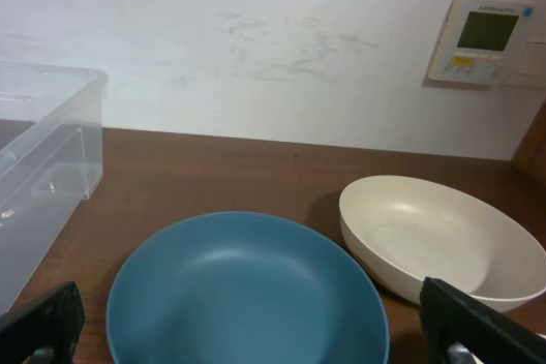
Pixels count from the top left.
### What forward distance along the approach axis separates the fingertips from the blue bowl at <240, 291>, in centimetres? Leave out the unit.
16.4

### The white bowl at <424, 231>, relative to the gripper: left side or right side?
right

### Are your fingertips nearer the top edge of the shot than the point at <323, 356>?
yes

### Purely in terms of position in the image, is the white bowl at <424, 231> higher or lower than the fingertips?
higher

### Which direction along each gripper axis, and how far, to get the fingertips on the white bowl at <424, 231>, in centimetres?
right 22.4, down 16.3, forward 28.0

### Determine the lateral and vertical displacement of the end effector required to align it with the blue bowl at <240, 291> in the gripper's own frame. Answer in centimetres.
left 0.4, down 15.2

